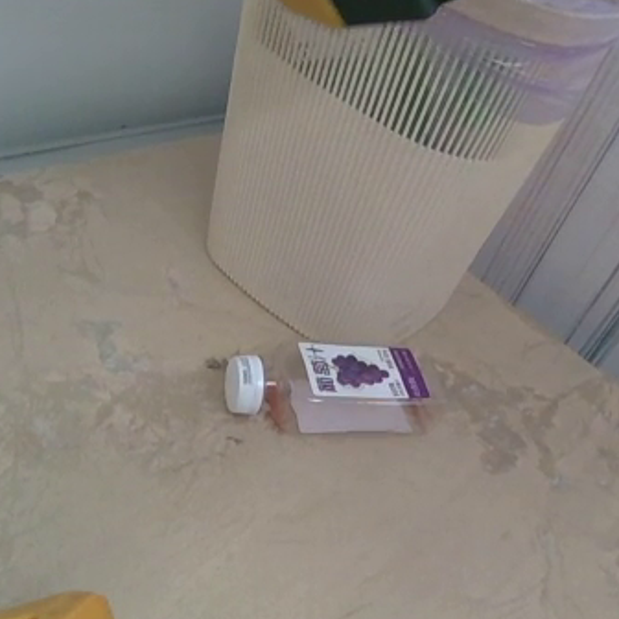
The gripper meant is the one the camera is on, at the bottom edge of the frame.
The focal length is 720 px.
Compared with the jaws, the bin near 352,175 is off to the left.
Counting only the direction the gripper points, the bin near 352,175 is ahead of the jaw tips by 16.1 inches.
